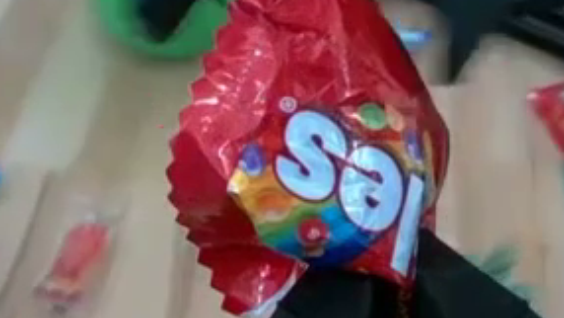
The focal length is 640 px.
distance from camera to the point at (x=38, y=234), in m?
0.415 meters

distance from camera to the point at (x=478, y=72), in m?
0.658 meters

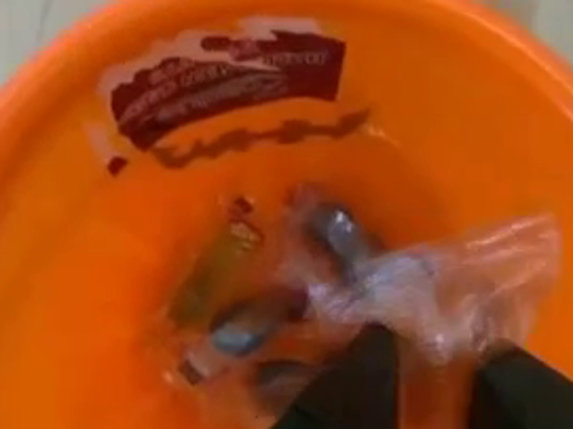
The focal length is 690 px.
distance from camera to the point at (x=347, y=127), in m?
0.217 meters

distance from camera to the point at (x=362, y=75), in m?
0.184 meters

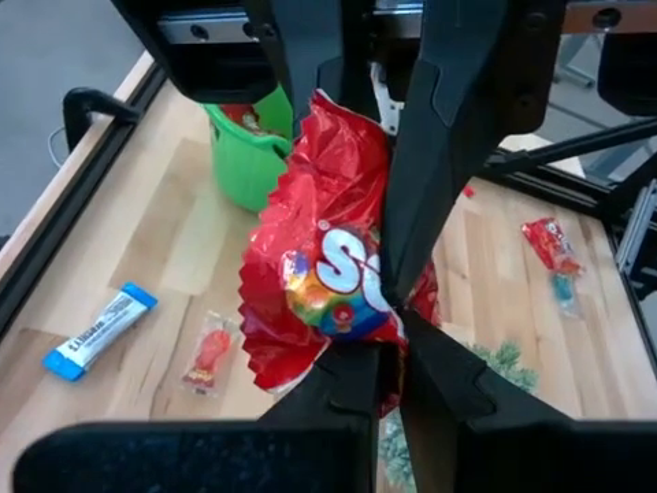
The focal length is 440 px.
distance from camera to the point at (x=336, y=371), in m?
0.072 meters

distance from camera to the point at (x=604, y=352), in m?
0.560 meters

